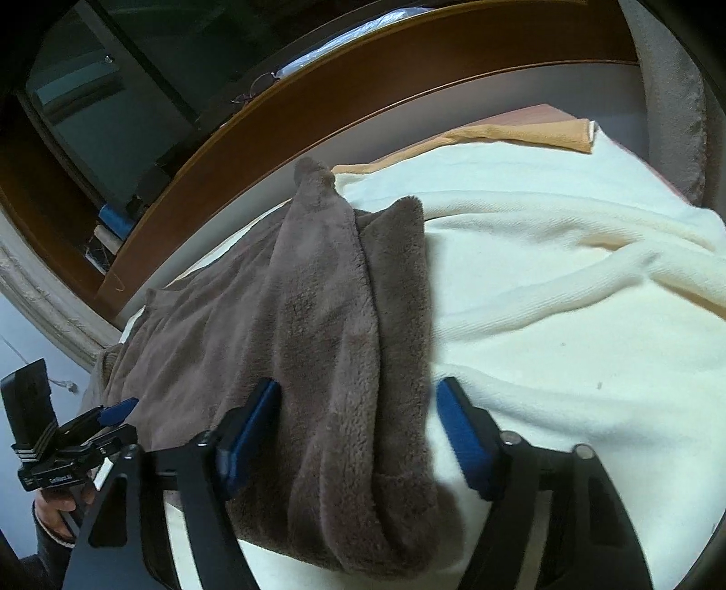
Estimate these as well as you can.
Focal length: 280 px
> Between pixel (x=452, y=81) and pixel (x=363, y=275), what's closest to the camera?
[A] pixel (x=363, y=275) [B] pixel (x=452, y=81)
A
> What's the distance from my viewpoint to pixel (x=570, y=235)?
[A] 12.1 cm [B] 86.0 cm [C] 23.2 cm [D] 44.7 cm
A
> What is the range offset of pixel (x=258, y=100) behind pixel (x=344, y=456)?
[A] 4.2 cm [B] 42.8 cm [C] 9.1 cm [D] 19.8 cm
D
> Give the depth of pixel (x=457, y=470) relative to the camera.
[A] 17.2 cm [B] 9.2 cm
B
